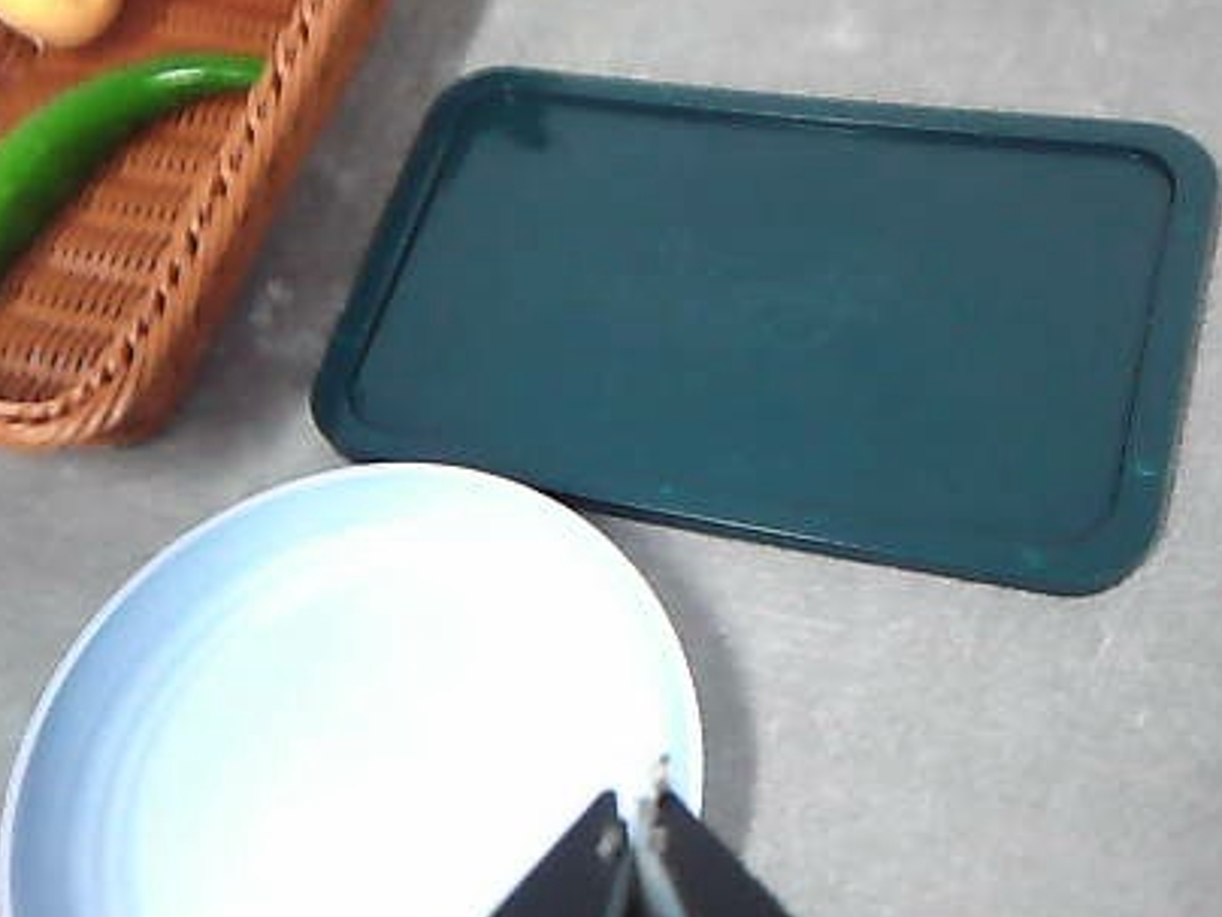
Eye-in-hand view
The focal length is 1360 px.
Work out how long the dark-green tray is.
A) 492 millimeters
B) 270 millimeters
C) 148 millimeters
B
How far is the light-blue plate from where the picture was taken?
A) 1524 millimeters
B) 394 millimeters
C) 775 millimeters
B
